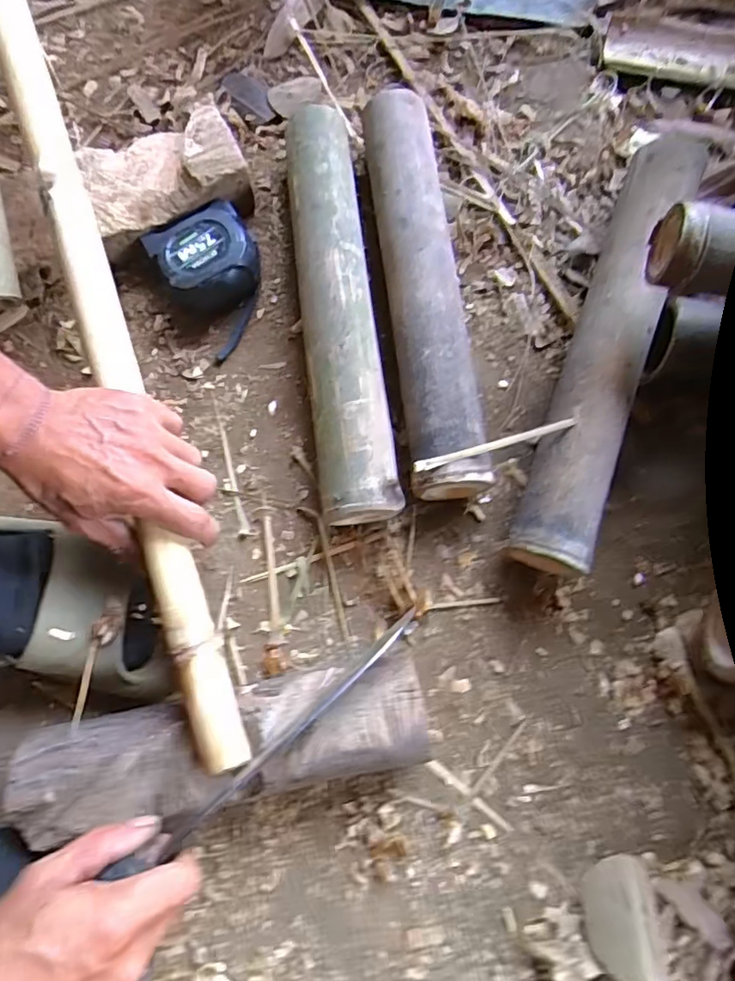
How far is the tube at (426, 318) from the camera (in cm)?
46.0
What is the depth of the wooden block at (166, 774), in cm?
38.7
